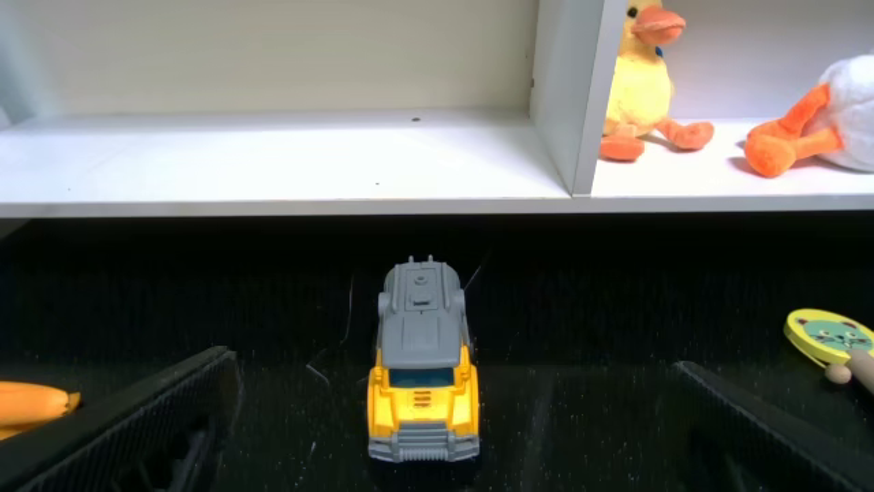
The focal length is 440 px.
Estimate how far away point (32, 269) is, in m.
0.404
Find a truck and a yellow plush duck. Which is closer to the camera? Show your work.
Truck: at (424, 383), depth ≈ 21.8 cm
Yellow plush duck: at (642, 93), depth ≈ 33.1 cm
Compare the depths: 21.8 < 33.1
Closer to the camera: truck
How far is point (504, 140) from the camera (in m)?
0.377
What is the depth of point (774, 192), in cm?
28.6
